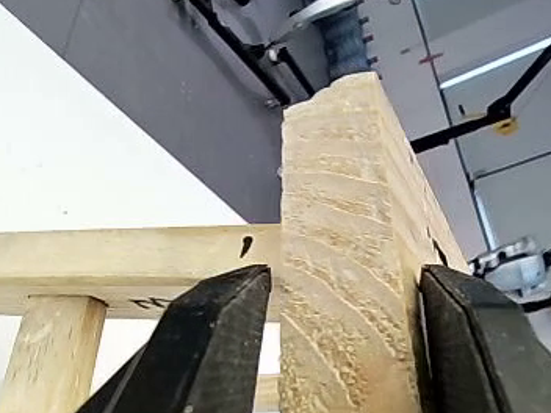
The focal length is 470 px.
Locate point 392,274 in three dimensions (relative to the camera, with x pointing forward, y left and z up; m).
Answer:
(0.086, -0.022, -0.013)

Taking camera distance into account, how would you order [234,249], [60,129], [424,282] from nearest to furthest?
1. [424,282]
2. [234,249]
3. [60,129]

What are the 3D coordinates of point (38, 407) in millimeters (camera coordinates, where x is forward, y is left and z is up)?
(146, 67, -58)

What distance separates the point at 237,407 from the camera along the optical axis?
81 millimetres

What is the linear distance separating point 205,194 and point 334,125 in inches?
13.34

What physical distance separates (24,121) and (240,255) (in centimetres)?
23.1

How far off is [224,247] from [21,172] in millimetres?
206

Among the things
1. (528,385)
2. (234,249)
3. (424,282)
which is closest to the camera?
(528,385)

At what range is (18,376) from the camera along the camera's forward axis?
15.4 centimetres

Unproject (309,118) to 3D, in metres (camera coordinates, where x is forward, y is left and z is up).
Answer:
(0.124, -0.009, 0.023)

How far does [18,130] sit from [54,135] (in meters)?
0.023

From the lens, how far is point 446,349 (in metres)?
0.072

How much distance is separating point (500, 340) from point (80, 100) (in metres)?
0.346

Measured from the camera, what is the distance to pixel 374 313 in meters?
0.083

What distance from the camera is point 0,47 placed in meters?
0.316

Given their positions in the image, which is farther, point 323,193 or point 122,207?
point 122,207

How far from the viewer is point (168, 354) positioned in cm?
6.8

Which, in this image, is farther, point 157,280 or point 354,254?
point 157,280

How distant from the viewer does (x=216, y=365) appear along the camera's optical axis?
2.83 inches

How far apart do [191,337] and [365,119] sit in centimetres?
6.9

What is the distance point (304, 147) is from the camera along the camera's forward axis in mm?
118

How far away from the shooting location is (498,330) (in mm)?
64
